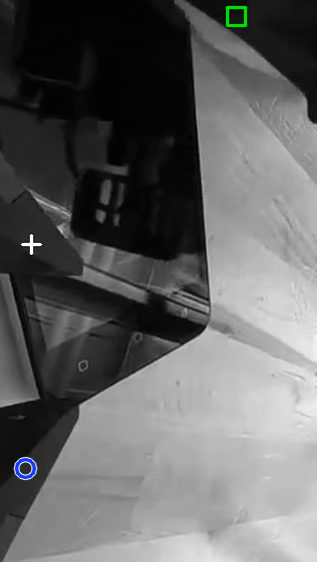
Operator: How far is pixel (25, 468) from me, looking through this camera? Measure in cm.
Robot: 7 centimeters
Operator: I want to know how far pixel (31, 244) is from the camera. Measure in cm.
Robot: 8 centimeters
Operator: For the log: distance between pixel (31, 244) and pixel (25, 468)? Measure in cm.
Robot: 4 centimeters
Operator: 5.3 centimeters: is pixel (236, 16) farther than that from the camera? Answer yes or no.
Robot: yes
